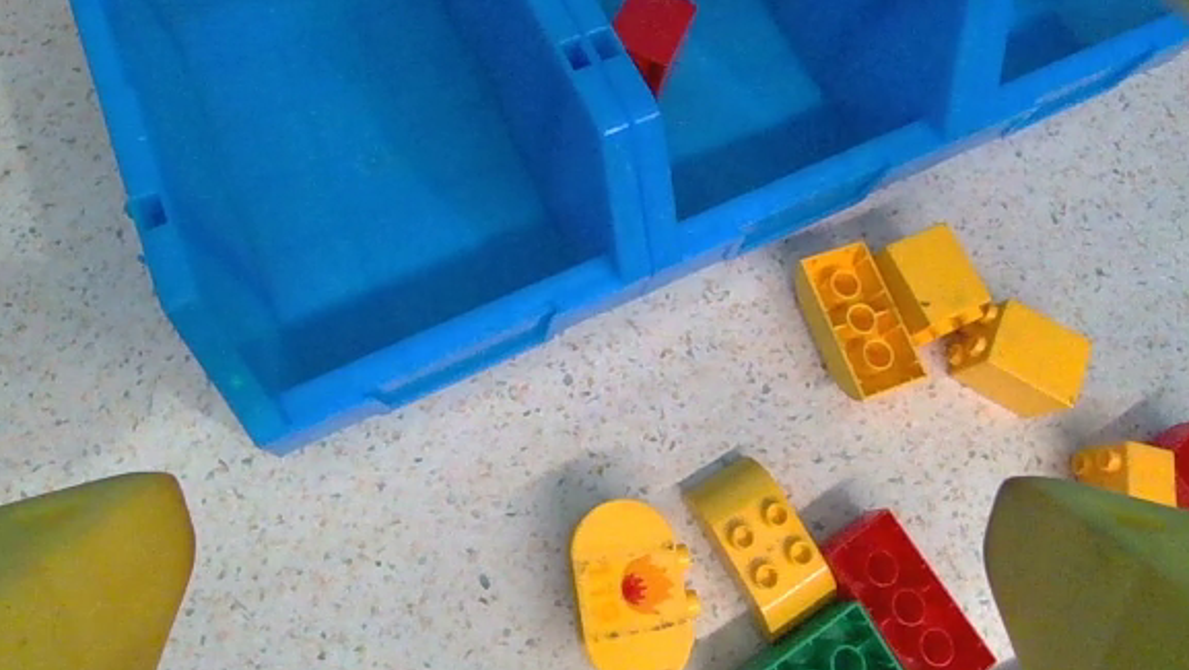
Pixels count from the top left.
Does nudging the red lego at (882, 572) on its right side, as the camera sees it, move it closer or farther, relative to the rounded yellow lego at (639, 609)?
closer
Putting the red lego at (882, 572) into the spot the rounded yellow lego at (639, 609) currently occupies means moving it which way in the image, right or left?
left
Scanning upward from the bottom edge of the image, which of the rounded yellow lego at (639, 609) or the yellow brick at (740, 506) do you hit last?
the yellow brick
